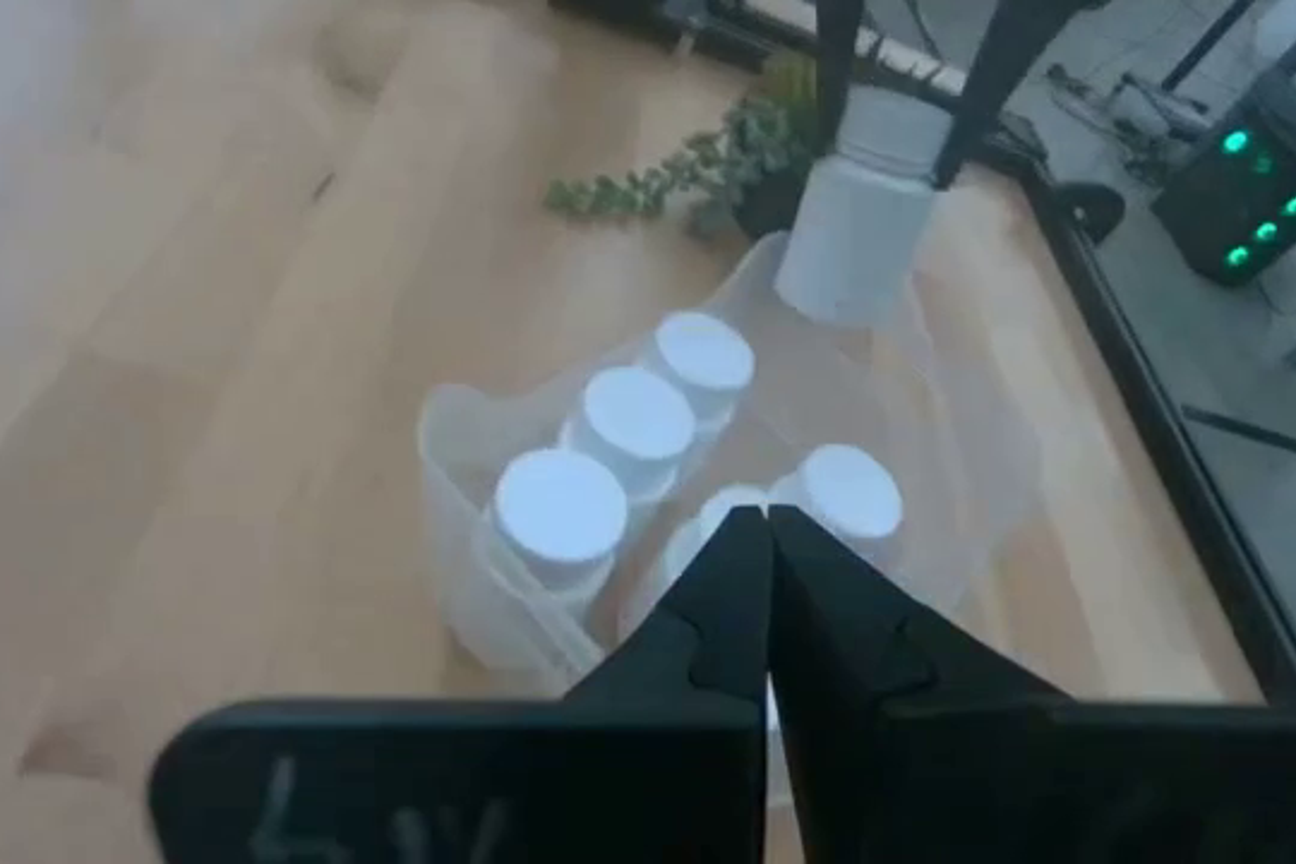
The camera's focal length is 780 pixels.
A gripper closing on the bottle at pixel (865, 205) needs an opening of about 4.1 cm.
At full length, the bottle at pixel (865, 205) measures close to 7.5 cm.
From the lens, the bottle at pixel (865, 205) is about 24.7 cm away.
